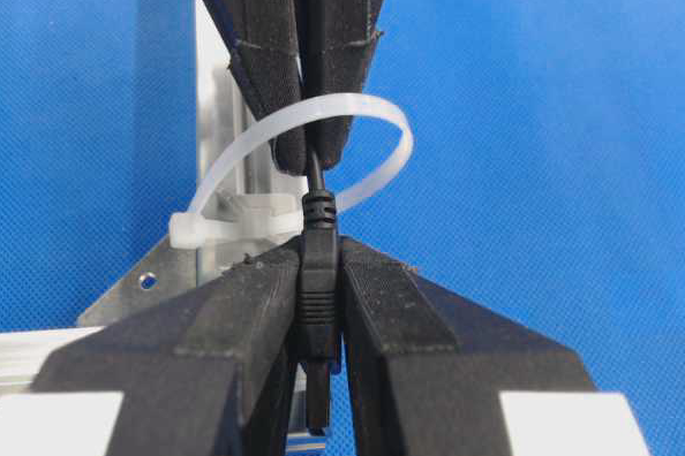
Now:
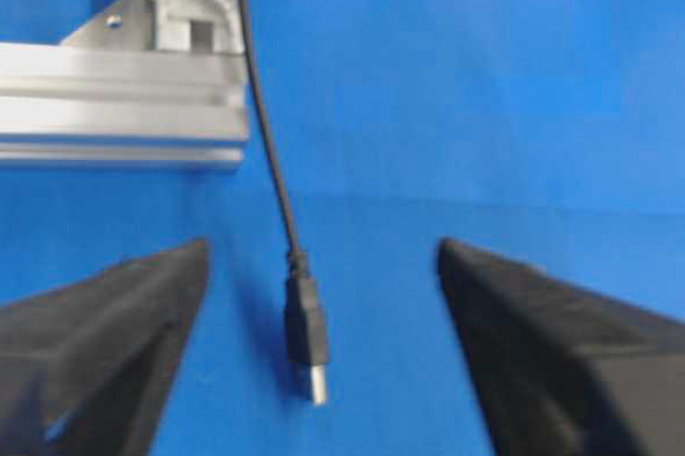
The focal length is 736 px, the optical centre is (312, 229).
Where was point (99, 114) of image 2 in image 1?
hidden
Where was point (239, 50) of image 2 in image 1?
hidden
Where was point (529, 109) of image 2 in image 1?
out of view
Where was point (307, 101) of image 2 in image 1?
hidden
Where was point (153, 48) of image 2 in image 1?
hidden
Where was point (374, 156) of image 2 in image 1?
hidden
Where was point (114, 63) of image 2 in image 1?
hidden
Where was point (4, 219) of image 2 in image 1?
out of view
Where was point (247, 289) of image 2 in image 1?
out of view
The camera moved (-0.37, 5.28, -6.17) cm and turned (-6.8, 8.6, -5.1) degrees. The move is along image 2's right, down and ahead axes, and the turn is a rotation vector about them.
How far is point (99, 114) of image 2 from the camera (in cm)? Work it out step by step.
Match in image 1: hidden, so can't triangulate
Estimated depth ≈ 22.3 cm
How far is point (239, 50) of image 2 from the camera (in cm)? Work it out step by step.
Match in image 1: hidden, so can't triangulate
Estimated depth ≈ 23.5 cm
